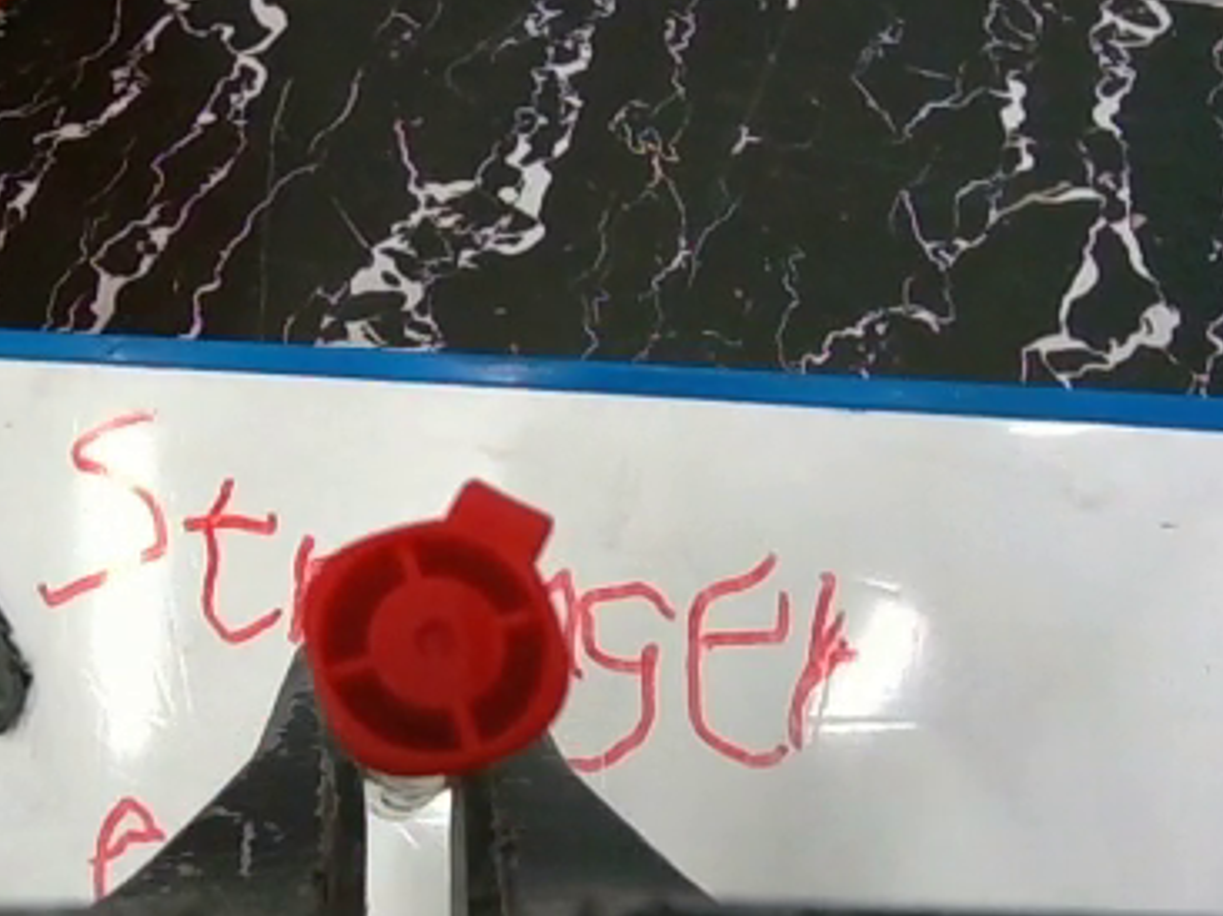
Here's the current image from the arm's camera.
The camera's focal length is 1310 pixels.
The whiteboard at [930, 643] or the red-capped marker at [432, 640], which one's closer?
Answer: the red-capped marker
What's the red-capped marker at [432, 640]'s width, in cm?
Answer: 1.5 cm
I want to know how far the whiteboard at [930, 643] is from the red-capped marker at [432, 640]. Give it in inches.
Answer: 6.8 in
